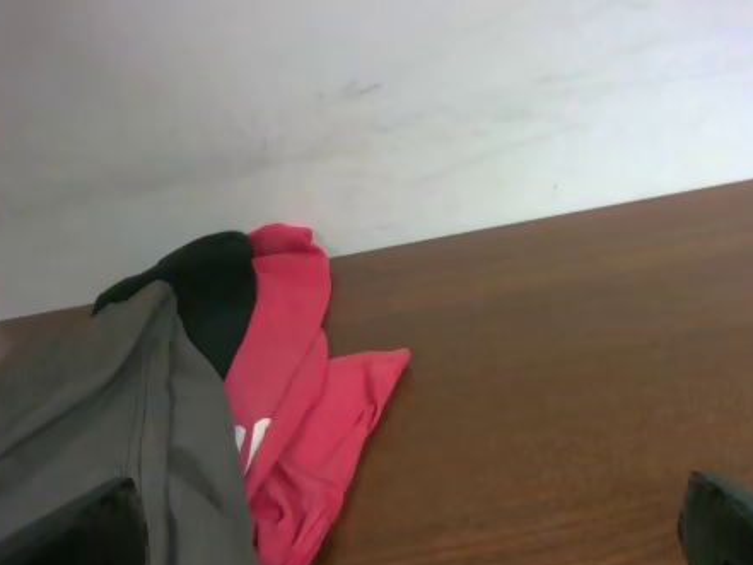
The straight-line distance between the gripper tips and the fabric at pixel (101, 408) is 36.3 centimeters.
